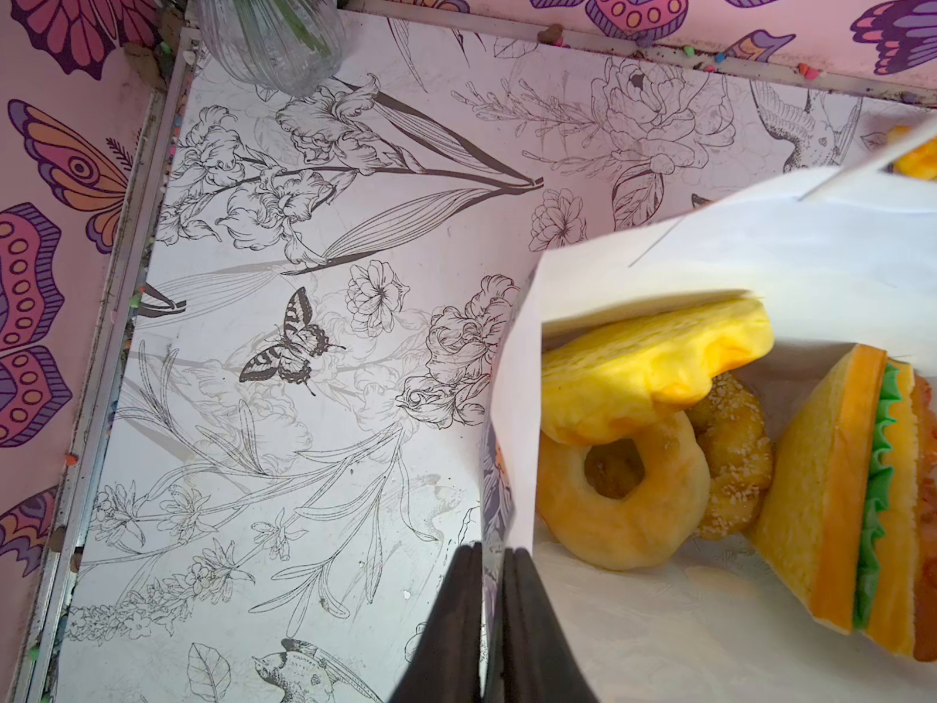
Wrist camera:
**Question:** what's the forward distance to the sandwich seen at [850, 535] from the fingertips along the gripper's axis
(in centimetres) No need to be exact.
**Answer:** roughly 5 cm

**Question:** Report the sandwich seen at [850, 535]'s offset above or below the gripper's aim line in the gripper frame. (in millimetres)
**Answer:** down 56 mm

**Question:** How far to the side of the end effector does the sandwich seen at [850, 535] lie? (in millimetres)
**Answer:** right 150 mm

